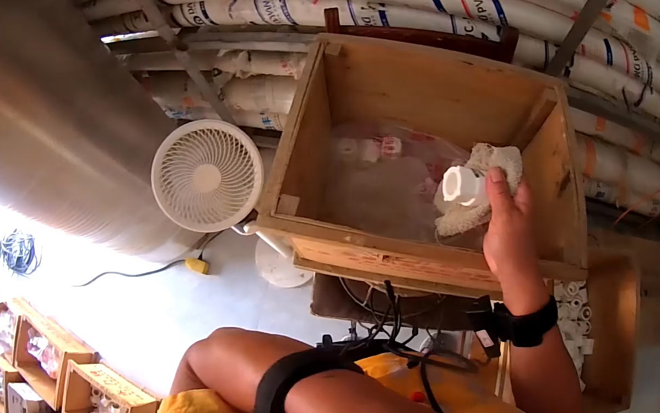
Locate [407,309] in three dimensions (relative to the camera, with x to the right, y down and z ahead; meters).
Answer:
(0.197, 0.264, 0.827)

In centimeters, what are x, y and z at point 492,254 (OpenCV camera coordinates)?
(16.3, 4.7, 31.0)

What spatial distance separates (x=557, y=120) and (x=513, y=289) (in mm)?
295

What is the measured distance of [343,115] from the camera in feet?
2.052

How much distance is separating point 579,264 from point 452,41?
0.499 metres

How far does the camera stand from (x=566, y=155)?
0.393 metres

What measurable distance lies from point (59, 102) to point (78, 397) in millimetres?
1210

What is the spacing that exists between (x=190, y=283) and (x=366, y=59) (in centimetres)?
121.8

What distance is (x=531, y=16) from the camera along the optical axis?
1.846 ft

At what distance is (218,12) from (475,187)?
2.503ft

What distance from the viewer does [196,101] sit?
1.217 meters

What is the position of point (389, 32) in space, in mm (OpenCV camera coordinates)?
(119, -352, 617)

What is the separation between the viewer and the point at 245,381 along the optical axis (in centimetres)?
19.6

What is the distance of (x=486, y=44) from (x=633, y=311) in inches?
29.13

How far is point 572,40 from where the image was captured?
504 millimetres

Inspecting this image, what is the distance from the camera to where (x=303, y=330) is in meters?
1.282

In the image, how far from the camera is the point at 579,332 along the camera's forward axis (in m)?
0.714

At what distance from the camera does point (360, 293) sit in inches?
33.87
